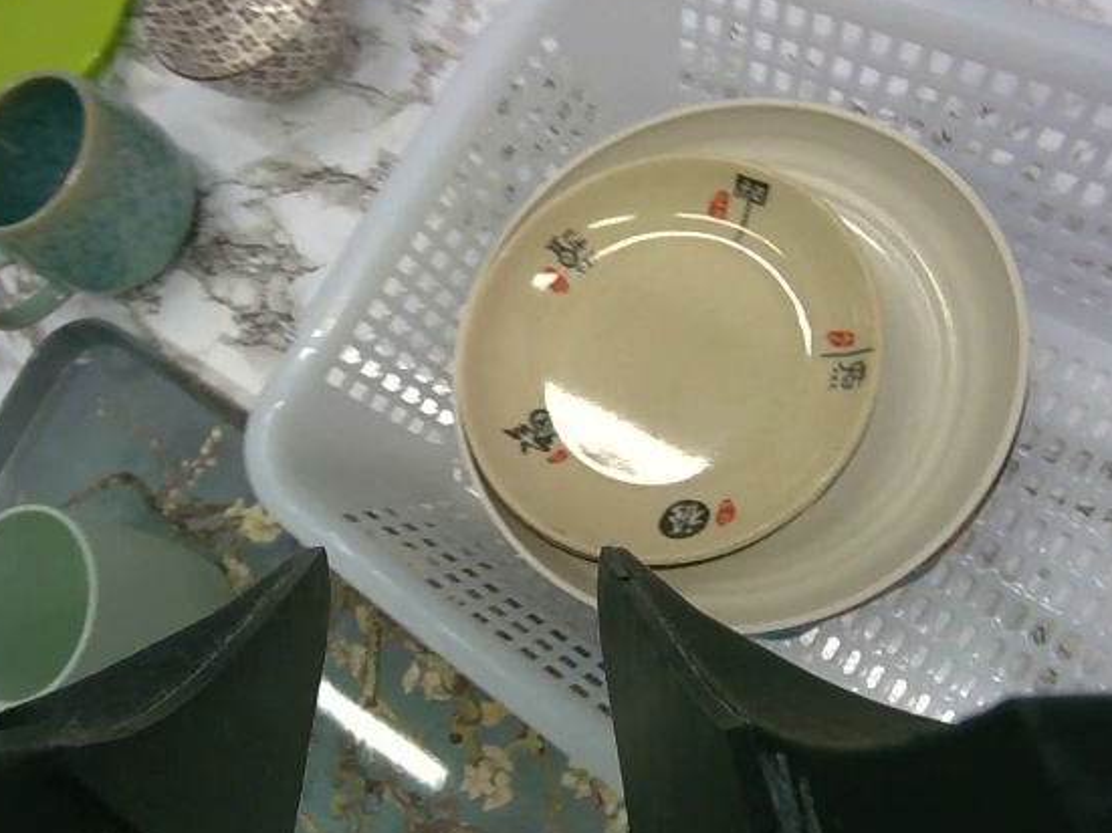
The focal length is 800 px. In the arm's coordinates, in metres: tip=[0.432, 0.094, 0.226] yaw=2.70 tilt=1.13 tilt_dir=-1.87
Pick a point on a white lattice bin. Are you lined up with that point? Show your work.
White lattice bin: pixel (1020, 93)
Going straight down, the gripper lands at: (624, 613)
Error right in the image ~ 0.149 m
Error up in the image ~ 0.156 m
Image right, in the arm's axes = (cos(yaw), sin(yaw)) = (cos(2.70), sin(2.70)) = (-0.904, 0.427)
Image up, in the arm's axes = (-sin(yaw), cos(yaw)) = (-0.427, -0.904)
Move = error right * image right + error up * image up = 0.149 * (-0.904, 0.427) + 0.156 * (-0.427, -0.904) = (-0.201, -0.077) m
Target = tip + move = (0.432, 0.094) + (-0.201, -0.077) = (0.231, 0.017) m
Length of the move = sqrt((-0.201)**2 + (-0.077)**2) = 0.215 m
Lined up (within 0.02 m)? 0.215 >= 0.02, so no
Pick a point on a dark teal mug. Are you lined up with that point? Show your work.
Dark teal mug: pixel (77, 190)
Going straight down, the gripper lands at: (624, 613)
Error right in the image ~ -0.245 m
Error up in the image ~ 0.206 m
Image right, in the arm's axes = (cos(yaw), sin(yaw)) = (cos(2.70), sin(2.70)) = (-0.904, 0.427)
Image up, in the arm's axes = (-sin(yaw), cos(yaw)) = (-0.427, -0.904)
Move = error right * image right + error up * image up = -0.245 * (-0.904, 0.427) + 0.206 * (-0.427, -0.904) = (0.134, -0.291) m
Target = tip + move = (0.432, 0.094) + (0.134, -0.291) = (0.566, -0.197) m
Length of the move = sqrt(0.134**2 + (-0.291)**2) = 0.320 m
Lined up (within 0.02 m)? 0.320 >= 0.02, so no
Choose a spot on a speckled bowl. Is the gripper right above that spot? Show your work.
Speckled bowl: pixel (253, 35)
Going straight down, the gripper lands at: (624, 613)
Error right in the image ~ -0.197 m
Error up in the image ~ 0.338 m
Image right, in the arm's axes = (cos(yaw), sin(yaw)) = (cos(2.70), sin(2.70)) = (-0.904, 0.427)
Image up, in the arm's axes = (-sin(yaw), cos(yaw)) = (-0.427, -0.904)
Move = error right * image right + error up * image up = -0.197 * (-0.904, 0.427) + 0.338 * (-0.427, -0.904) = (0.034, -0.390) m
Target = tip + move = (0.432, 0.094) + (0.034, -0.390) = (0.466, -0.296) m
Length of the move = sqrt(0.034**2 + (-0.390)**2) = 0.391 m
Lined up (within 0.02 m)? 0.391 >= 0.02, so no
